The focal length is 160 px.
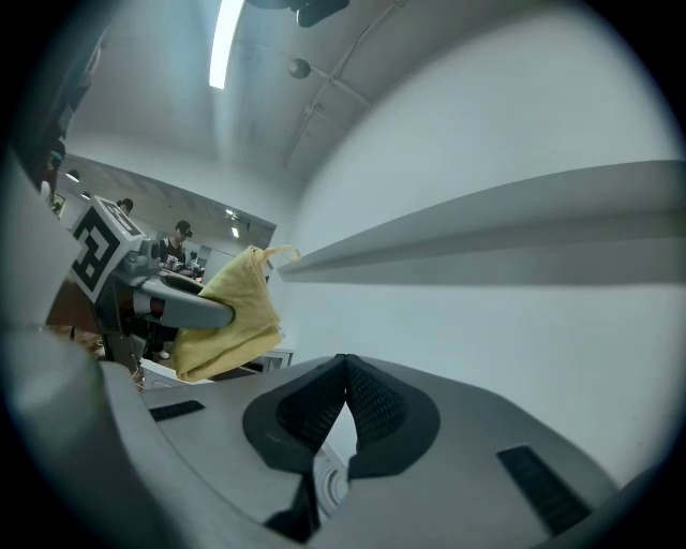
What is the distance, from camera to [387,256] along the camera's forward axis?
0.66 m

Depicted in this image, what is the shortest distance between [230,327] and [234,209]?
2512 millimetres

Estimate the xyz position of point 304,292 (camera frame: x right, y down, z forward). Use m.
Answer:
(-0.343, 0.149, 1.346)

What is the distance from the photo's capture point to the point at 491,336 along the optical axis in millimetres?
283

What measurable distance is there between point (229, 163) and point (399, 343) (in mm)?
2955

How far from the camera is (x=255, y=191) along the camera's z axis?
206.3 centimetres

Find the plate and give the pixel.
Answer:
(328, 485)

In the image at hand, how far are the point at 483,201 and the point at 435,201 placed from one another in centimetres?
11.0

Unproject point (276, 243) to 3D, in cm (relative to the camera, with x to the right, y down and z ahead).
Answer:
(-102.2, -45.3, 225.6)

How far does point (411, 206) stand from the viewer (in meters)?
0.40

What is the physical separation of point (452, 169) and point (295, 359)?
1.37 m

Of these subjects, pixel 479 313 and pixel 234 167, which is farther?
pixel 234 167

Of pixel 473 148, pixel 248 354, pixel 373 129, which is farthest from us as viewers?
pixel 373 129

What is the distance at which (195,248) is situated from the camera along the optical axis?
319.1 centimetres

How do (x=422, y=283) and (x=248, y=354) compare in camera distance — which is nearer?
(x=248, y=354)

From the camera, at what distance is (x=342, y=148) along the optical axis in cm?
127.5

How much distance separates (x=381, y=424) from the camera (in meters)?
0.06

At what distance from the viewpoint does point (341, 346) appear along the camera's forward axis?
2.399 ft
